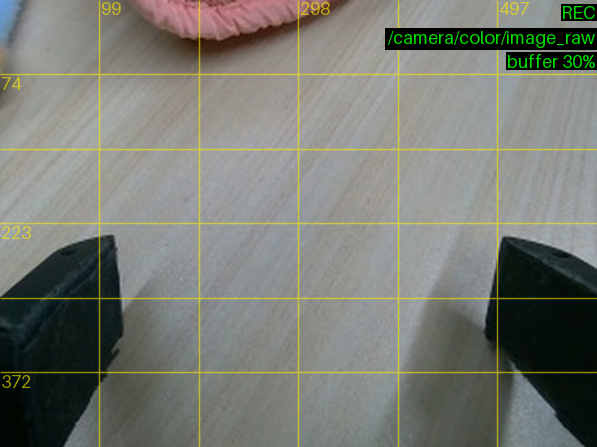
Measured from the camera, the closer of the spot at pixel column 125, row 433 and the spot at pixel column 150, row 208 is the spot at pixel column 125, row 433.
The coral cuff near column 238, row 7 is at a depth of 13.0 cm.
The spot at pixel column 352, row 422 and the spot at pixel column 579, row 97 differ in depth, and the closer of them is the spot at pixel column 352, row 422.
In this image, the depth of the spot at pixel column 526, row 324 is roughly 8.3 cm.
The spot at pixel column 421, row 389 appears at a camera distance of 9.9 cm.
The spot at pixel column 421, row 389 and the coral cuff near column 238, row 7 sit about 11.1 cm from each other.
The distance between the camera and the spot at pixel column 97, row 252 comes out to 7.8 cm.
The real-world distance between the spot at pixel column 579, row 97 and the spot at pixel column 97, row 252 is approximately 14.3 cm.
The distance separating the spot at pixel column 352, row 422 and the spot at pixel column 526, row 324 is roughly 3.9 cm.
